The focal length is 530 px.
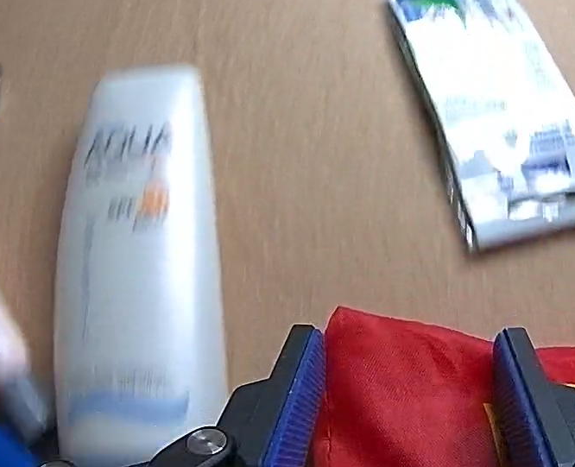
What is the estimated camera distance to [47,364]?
144 mm

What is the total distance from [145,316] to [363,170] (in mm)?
83

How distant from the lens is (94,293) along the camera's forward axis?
126 millimetres

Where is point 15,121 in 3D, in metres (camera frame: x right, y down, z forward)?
(-0.102, -0.038, 0.175)

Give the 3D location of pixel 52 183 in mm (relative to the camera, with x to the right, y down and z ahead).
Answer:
(-80, -15, 166)

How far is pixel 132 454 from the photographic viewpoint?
10.9 cm

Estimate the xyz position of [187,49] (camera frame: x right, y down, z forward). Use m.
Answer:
(-0.039, -0.066, 0.186)

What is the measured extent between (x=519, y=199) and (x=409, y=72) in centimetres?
6.2

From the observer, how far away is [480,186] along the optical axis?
0.520 ft

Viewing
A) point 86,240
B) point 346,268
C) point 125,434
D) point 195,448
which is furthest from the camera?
point 346,268

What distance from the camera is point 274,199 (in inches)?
6.42

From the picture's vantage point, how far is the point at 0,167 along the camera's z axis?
6.63 inches

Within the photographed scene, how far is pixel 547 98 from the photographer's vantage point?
0.556ft

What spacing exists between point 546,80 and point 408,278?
93mm

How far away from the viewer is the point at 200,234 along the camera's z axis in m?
0.14

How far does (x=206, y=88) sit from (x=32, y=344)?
0.10 meters

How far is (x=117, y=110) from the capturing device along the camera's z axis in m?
0.15

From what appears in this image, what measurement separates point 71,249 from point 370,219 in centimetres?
8.8

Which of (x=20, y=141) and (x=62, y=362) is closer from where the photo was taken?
(x=62, y=362)

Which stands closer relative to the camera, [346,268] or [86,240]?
[86,240]

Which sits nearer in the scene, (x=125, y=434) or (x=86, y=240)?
(x=125, y=434)

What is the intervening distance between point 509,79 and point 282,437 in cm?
14.9

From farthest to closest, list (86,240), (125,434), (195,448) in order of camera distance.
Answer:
1. (86,240)
2. (125,434)
3. (195,448)
